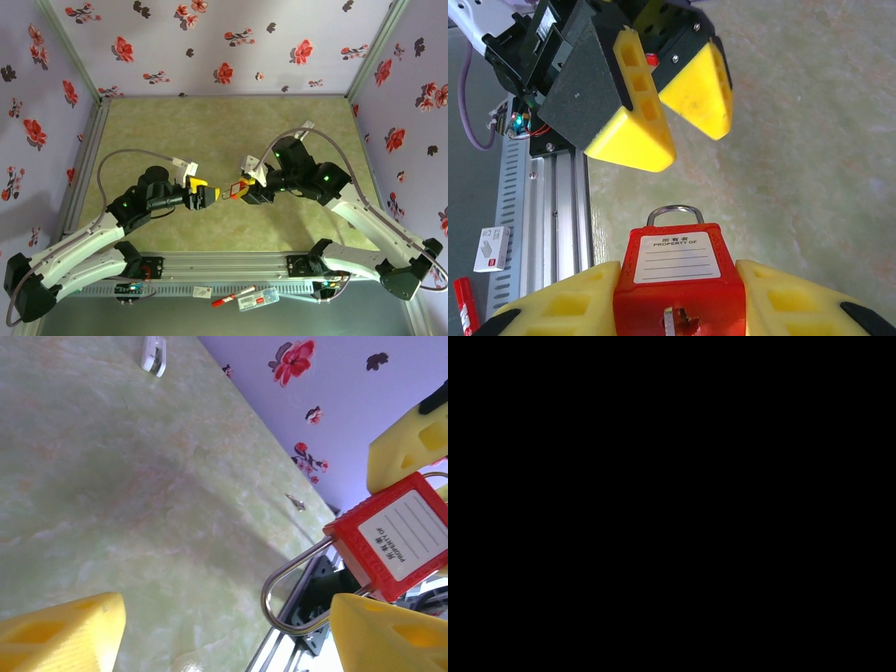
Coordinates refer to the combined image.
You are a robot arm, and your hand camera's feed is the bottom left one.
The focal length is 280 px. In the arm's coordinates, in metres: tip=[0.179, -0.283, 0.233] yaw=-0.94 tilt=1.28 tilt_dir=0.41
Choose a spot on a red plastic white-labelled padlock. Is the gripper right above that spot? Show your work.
Red plastic white-labelled padlock: pixel (395, 539)
Spot straight below the gripper: (75, 671)
Offset right in the image ≈ 0.057 m
Offset up in the image ≈ 0.023 m
Image right, in the arm's axes = (cos(yaw), sin(yaw)) = (cos(-0.94), sin(-0.94)) = (0.590, -0.808)
Image up, in the arm's axes = (-sin(yaw), cos(yaw)) = (0.808, 0.590)
Move = offset right × image right + offset up × image up = 0.057 × (0.590, -0.808) + 0.023 × (0.808, 0.590) = (0.052, -0.032) m
Target = tip + move = (0.179, -0.283) + (0.052, -0.032) = (0.231, -0.315) m
Length of the move = √(0.052² + (-0.032)²) = 0.061 m
Lined up (within 0.02 m)? 0.061 ≥ 0.02, so no
